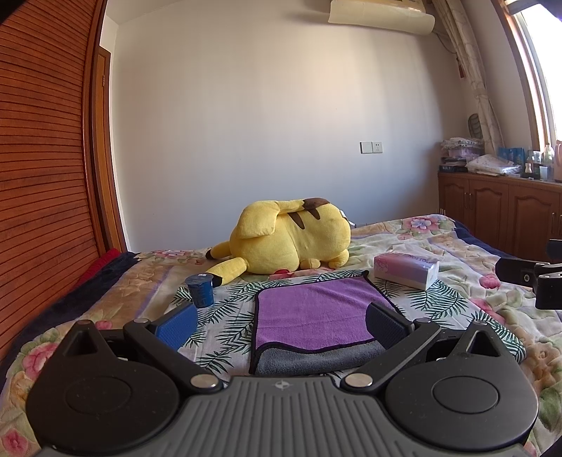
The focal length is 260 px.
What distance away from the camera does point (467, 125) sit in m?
1.610

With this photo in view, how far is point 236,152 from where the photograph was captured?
64.51 inches

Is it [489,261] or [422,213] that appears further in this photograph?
[422,213]

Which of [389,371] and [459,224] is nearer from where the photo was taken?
[389,371]

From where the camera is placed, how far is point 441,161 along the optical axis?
1690 millimetres

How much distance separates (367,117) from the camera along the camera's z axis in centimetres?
160.8

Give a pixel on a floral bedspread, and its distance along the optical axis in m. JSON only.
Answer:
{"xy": [457, 246], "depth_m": 0.804}

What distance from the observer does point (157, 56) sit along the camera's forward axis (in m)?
1.386

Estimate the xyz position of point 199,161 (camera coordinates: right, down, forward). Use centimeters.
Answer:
(-57.0, -55.5, 163.8)

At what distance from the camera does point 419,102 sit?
5.159ft

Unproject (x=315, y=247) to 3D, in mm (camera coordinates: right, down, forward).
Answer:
(94, 11, 775)

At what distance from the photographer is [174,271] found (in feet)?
2.654

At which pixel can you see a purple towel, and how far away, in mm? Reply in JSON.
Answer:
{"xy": [313, 311], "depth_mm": 503}

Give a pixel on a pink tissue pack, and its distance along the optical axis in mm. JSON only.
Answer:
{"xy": [406, 271], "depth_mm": 553}

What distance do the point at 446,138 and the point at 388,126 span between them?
52.7 centimetres

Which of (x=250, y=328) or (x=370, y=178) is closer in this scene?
(x=250, y=328)

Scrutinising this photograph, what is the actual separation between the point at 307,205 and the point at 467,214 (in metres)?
1.334

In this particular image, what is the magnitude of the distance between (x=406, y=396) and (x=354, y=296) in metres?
0.514

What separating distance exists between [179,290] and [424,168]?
1.840 metres

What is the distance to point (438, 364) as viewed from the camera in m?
0.061

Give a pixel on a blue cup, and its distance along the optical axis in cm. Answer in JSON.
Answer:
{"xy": [200, 290], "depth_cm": 54.9}

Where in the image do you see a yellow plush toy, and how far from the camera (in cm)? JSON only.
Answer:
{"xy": [288, 243], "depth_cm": 76.3}
